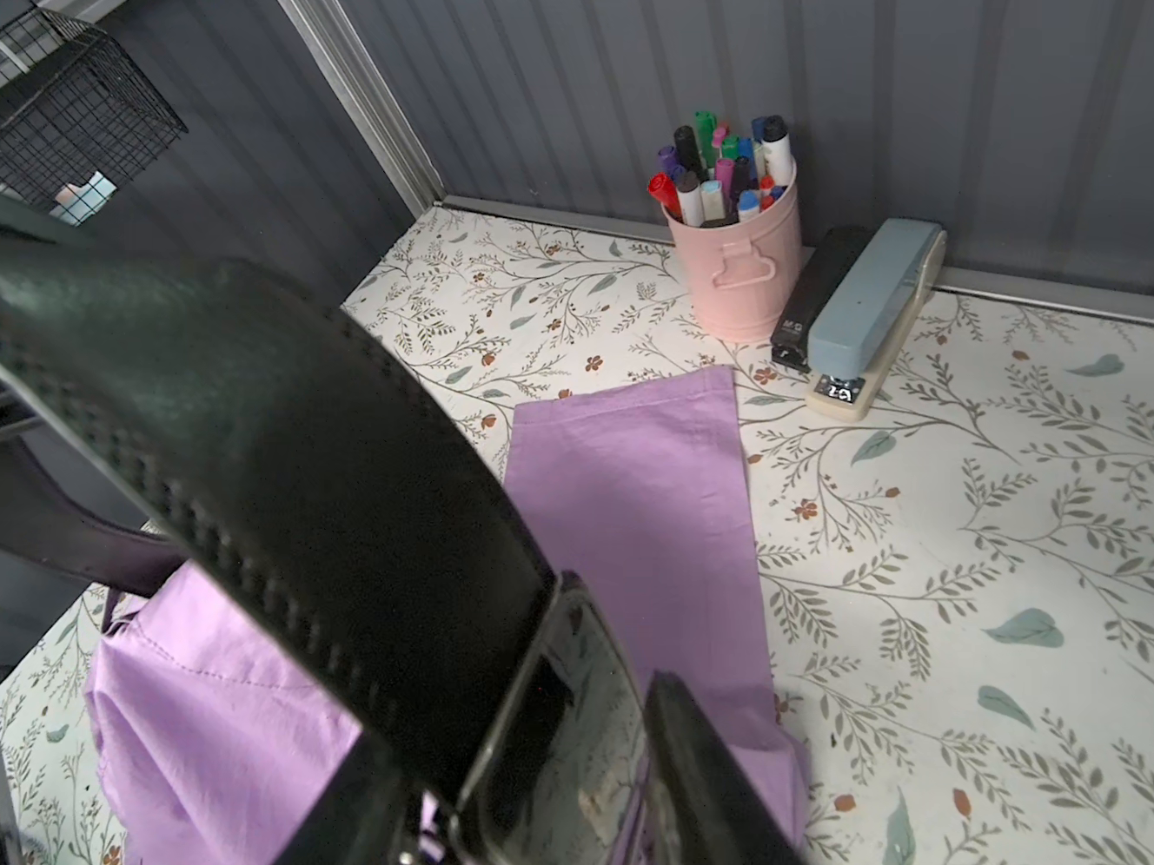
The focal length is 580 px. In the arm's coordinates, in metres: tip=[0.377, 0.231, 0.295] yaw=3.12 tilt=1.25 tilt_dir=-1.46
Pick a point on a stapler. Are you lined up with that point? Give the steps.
Stapler: at (856, 336)
Going straight down, the gripper lands at: (547, 705)
Gap right in the picture ≈ 0.126 m
Gap up in the picture ≈ 0.240 m
Picture right, in the arm's axes = (cos(yaw), sin(yaw)) = (cos(3.12), sin(3.12)) = (-1.000, 0.022)
Picture up, in the arm's axes = (-sin(yaw), cos(yaw)) = (-0.022, -1.000)
Move = gap right × picture right + gap up × picture up = 0.126 × (-1.000, 0.022) + 0.240 × (-0.022, -1.000) = (-0.131, -0.237) m
Goal = tip + move = (0.377, 0.231) + (-0.131, -0.237) = (0.246, -0.006) m
Length of the move = √((-0.131)² + (-0.237)²) = 0.271 m
Lined up (within 0.02 m)? 0.271 ≥ 0.02, so no
